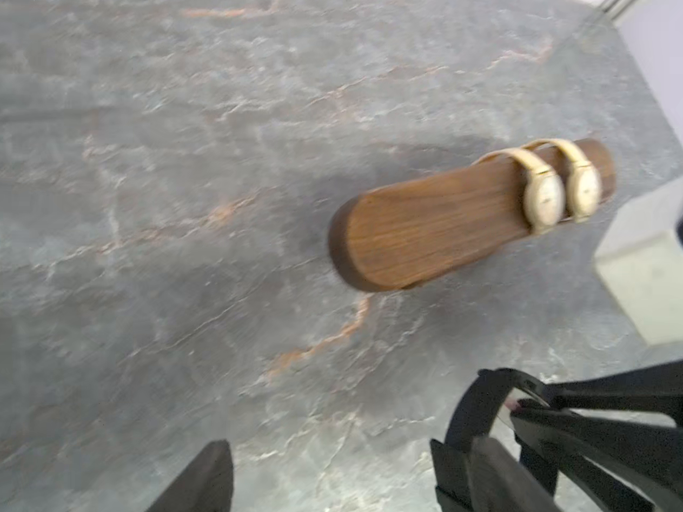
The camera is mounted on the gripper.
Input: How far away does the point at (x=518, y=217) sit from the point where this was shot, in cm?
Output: 22.8 centimeters
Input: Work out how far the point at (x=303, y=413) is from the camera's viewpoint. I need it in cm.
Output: 21.7 centimeters
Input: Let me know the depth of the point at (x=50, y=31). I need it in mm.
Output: 244 millimeters
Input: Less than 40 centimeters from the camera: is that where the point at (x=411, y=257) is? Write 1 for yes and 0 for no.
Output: 1
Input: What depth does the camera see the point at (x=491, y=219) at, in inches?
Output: 8.5 inches
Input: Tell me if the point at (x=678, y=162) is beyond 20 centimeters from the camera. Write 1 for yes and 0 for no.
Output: 1
